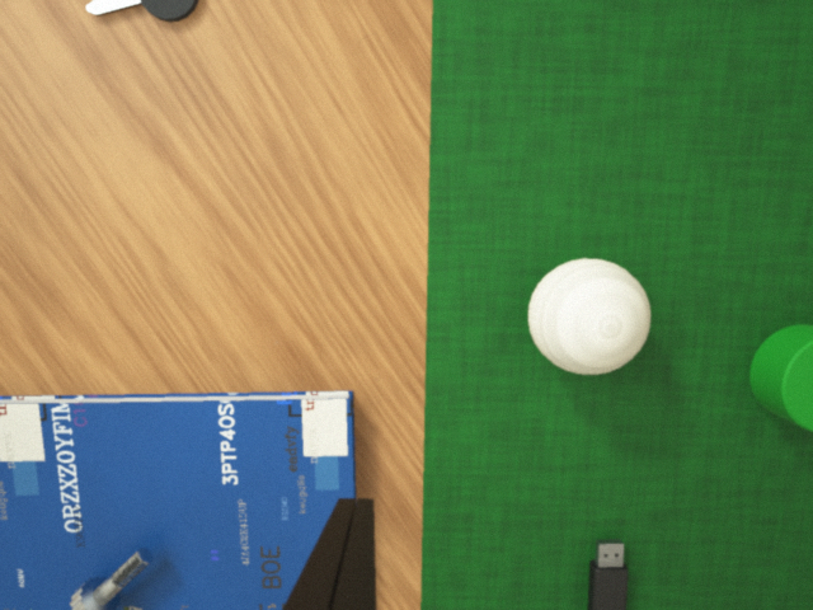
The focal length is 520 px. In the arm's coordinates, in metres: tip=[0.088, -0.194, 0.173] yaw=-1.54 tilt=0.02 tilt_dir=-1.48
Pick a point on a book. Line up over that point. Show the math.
Book: at (169, 494)
Going straight down, the gripper lands at: (377, 377)
Gap right in the picture ≈ -0.094 m
Gap up in the picture ≈ -0.053 m
Picture right, in the arm's axes = (cos(yaw), sin(yaw)) = (cos(-1.54), sin(-1.54)) = (0.031, -1.000)
Picture up, in the arm's axes = (-sin(yaw), cos(yaw)) = (1.000, 0.031)
Move = gap right * picture right + gap up * picture up = -0.094 * (0.031, -1.000) + (-0.053) * (1.000, 0.031) = (-0.056, 0.092) m
Goal = tip + move = (0.088, -0.194) + (-0.056, 0.092) = (0.032, -0.102) m
Length of the move = sqrt((-0.056)^2 + 0.092^2) = 0.108 m
Lined up already (within 0.02 m)? 0.108 >= 0.02, so no
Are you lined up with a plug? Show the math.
Plug: at (607, 576)
Going straight down, the gripper lands at: (377, 377)
Gap right in the picture ≈ 0.111 m
Gap up in the picture ≈ -0.094 m
Picture right, in the arm's axes = (cos(yaw), sin(yaw)) = (cos(-1.54), sin(-1.54)) = (0.031, -1.000)
Picture up, in the arm's axes = (-sin(yaw), cos(yaw)) = (1.000, 0.031)
Move = gap right * picture right + gap up * picture up = 0.111 * (0.031, -1.000) + (-0.094) * (1.000, 0.031) = (-0.091, -0.114) m
Goal = tip + move = (0.088, -0.194) + (-0.091, -0.114) = (-0.003, -0.308) m
Length of the move = sqrt((-0.091)^2 + (-0.114)^2) = 0.146 m
Lined up (within 0.02 m)? 0.146 >= 0.02, so no
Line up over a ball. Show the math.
Ball: at (590, 317)
Going straight down, the gripper lands at: (377, 377)
Gap right in the picture ≈ 0.079 m
Gap up in the picture ≈ 0.038 m
Picture right, in the arm's axes = (cos(yaw), sin(yaw)) = (cos(-1.54), sin(-1.54)) = (0.031, -1.000)
Picture up, in the arm's axes = (-sin(yaw), cos(yaw)) = (1.000, 0.031)
Move = gap right * picture right + gap up * picture up = 0.079 * (0.031, -1.000) + 0.038 * (1.000, 0.031) = (0.040, -0.078) m
Goal = tip + move = (0.088, -0.194) + (0.040, -0.078) = (0.128, -0.272) m
Length of the move = sqrt(0.040^2 + (-0.078)^2) = 0.088 m
Lined up already (within 0.02 m)? 0.088 >= 0.02, so no
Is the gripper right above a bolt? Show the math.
Bolt: at (107, 590)
Going straight down, the gripper lands at: (377, 377)
Gap right in the picture ≈ -0.117 m
Gap up in the picture ≈ -0.090 m
Picture right, in the arm's axes = (cos(yaw), sin(yaw)) = (cos(-1.54), sin(-1.54)) = (0.031, -1.000)
Picture up, in the arm's axes = (-sin(yaw), cos(yaw)) = (1.000, 0.031)
Move = gap right * picture right + gap up * picture up = -0.117 * (0.031, -1.000) + (-0.090) * (1.000, 0.031) = (-0.094, 0.114) m
Goal = tip + move = (0.088, -0.194) + (-0.094, 0.114) = (-0.006, -0.080) m
Length of the move = sqrt((-0.094)^2 + 0.114^2) = 0.148 m
Lined up (within 0.02 m)? 0.148 >= 0.02, so no
